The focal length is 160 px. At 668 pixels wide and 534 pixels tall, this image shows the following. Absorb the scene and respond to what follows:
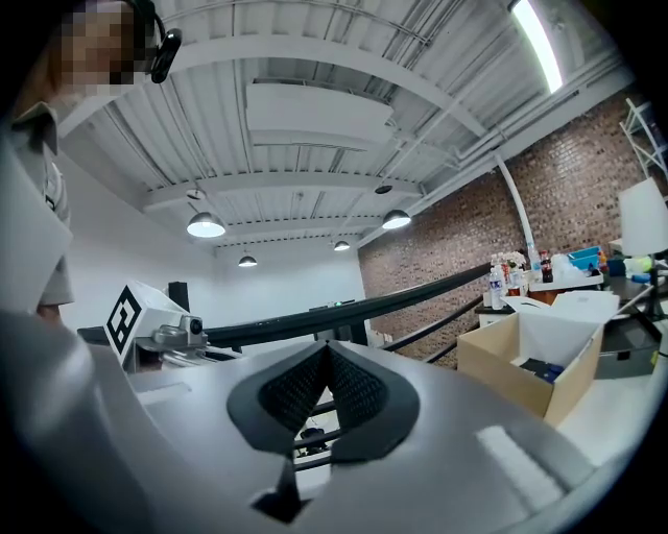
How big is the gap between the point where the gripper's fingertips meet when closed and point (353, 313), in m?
0.51

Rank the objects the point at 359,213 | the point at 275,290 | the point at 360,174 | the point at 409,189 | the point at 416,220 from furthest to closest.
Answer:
the point at 275,290 > the point at 359,213 > the point at 416,220 > the point at 409,189 > the point at 360,174

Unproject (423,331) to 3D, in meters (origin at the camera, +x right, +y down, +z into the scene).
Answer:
(0.473, 0.340, 0.694)

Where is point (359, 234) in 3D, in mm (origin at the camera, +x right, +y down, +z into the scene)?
(1317, -1294, 6747)

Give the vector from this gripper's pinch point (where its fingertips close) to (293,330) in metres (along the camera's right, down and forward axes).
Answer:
(-0.117, 0.180, 0.417)

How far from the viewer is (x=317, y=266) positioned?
6.11 metres

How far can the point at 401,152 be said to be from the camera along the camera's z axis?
2241mm

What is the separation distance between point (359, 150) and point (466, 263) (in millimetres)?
2813

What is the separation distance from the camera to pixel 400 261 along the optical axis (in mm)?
4380

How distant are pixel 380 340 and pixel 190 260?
21.883ft

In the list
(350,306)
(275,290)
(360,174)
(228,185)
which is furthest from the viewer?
(275,290)

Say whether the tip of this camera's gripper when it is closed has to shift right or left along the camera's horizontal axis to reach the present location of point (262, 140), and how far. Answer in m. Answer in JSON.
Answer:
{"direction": "left", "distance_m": 0.719}

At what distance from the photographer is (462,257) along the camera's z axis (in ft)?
8.48

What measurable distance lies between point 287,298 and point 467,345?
5.84 m

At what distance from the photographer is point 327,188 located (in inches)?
102.02

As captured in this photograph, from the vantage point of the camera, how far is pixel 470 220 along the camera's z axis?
7.681 feet

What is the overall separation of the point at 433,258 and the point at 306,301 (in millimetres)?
4464

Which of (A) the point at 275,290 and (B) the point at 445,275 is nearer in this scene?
(B) the point at 445,275

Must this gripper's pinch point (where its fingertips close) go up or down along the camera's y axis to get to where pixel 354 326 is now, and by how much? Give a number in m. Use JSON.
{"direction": "down", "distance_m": 0.201}

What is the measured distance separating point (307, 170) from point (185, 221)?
3178 millimetres

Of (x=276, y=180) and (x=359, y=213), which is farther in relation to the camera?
(x=359, y=213)

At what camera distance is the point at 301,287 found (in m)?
5.86

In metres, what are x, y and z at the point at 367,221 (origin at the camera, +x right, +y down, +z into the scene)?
(1.244, -1.362, 4.925)

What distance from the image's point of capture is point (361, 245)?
6312 millimetres

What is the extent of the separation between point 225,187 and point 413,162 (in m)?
3.33

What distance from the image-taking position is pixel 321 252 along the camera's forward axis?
622.1cm

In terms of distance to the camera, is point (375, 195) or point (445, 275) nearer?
point (445, 275)
